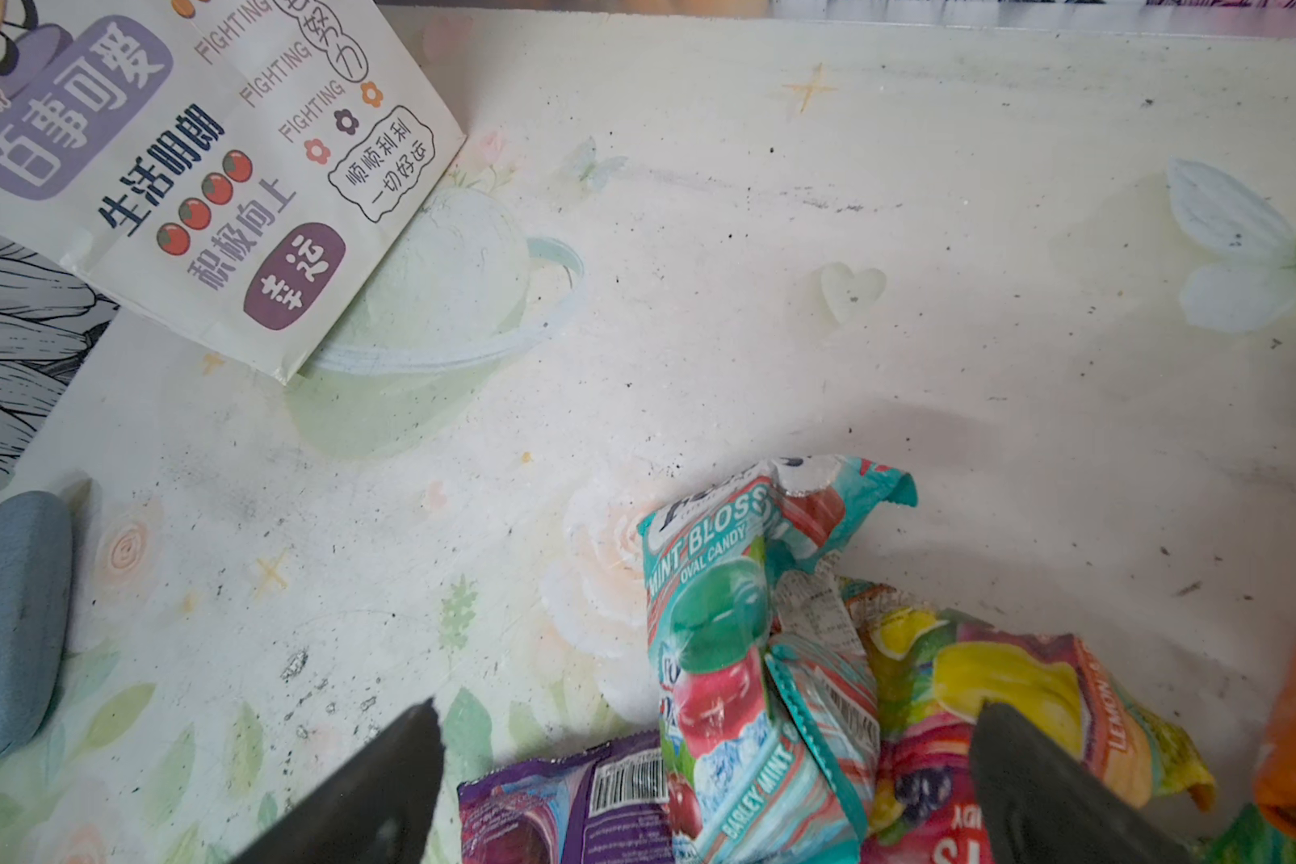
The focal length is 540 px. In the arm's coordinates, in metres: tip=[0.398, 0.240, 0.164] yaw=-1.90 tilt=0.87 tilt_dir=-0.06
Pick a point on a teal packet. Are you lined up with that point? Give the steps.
Teal packet: at (727, 625)
Going straight down, the gripper lands at: (768, 699)
Gap right in the image ≈ -0.014 m
Gap up in the image ≈ 0.020 m
Image right, in the arm's axes = (cos(yaw), sin(yaw)) = (cos(-1.90), sin(-1.90)) = (-0.323, -0.946)
Image up, in the arm's axes = (-sin(yaw), cos(yaw)) = (0.946, -0.323)
Move = gap right × image right + gap up × image up = -0.014 × (-0.323, -0.946) + 0.020 × (0.946, -0.323) = (0.023, 0.007) m
Goal = tip + move = (0.398, 0.240) + (0.023, 0.007) = (0.421, 0.247) m
Length of the move = √(0.023² + 0.007²) = 0.024 m
Lined up (within 0.02 m)? 0.024 ≥ 0.02, so no
